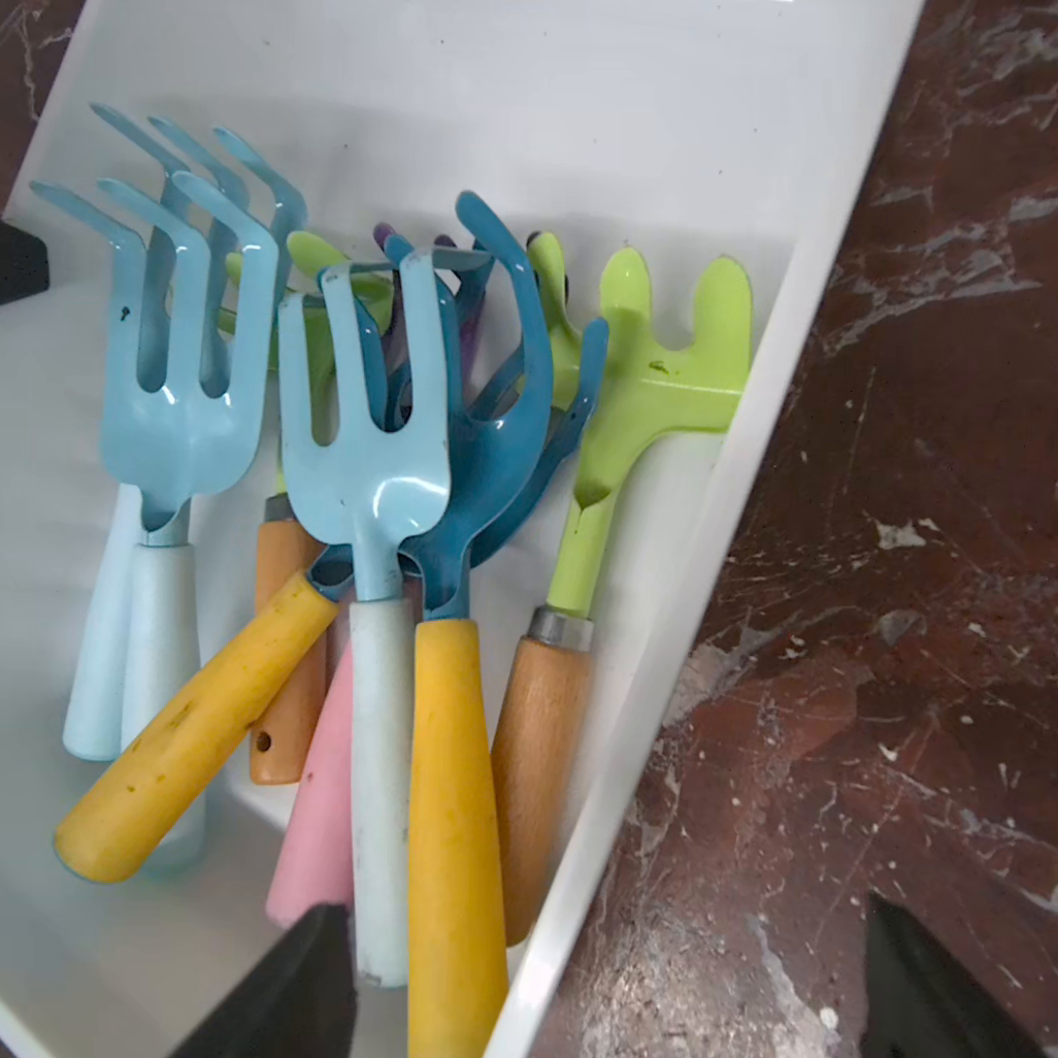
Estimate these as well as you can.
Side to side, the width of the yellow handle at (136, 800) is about 2.2 cm.
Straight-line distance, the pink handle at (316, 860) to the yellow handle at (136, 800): 5.1 cm.
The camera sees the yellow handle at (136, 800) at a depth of 19.4 cm.
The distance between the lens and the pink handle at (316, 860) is 20.2 cm.
